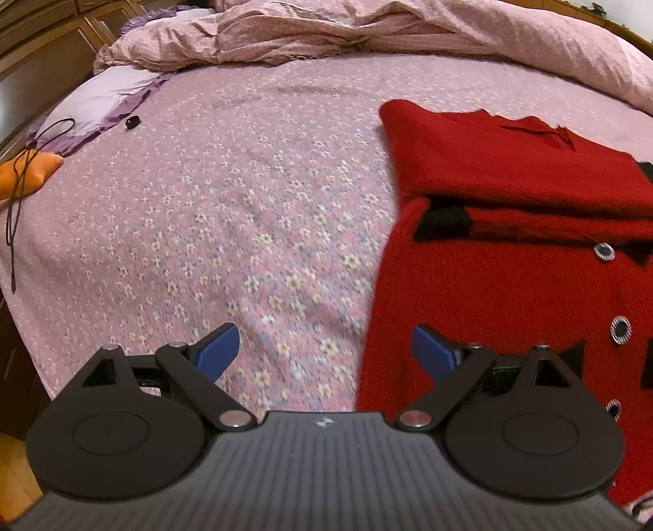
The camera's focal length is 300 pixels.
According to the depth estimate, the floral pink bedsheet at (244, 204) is 26.9 cm from the camera.
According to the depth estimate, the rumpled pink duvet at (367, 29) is 50.8 cm from the camera.
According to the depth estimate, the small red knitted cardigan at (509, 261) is 19.8 cm from the camera.
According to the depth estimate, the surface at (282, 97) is 42.5 cm from the camera.
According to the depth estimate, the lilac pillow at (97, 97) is 51.5 cm from the camera.
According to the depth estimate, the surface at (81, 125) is 47.5 cm from the camera.
